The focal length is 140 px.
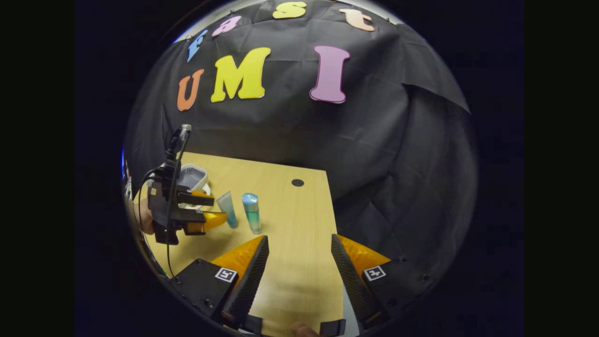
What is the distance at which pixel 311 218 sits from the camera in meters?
0.44

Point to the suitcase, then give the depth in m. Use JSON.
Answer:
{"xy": [191, 177], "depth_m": 0.502}

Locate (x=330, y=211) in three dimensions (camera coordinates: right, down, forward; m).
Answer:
(0.105, 0.124, 0.475)

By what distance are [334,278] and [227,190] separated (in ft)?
1.66

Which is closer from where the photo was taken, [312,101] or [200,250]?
[200,250]

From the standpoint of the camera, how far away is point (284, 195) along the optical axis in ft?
1.71

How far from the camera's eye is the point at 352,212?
2.914 feet

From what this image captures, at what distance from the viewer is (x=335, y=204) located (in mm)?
855

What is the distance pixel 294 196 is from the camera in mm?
522

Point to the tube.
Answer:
(227, 209)

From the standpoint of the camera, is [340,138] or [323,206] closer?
[323,206]

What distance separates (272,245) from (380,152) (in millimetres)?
662

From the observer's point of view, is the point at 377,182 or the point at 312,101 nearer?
the point at 312,101

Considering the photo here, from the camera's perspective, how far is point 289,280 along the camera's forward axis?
9.96 inches

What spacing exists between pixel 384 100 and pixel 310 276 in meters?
0.81

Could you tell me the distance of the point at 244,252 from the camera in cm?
10.0

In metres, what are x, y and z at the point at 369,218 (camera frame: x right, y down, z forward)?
(0.467, 0.294, 0.833)

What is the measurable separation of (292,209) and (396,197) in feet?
1.89

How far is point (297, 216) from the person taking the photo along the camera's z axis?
441 millimetres
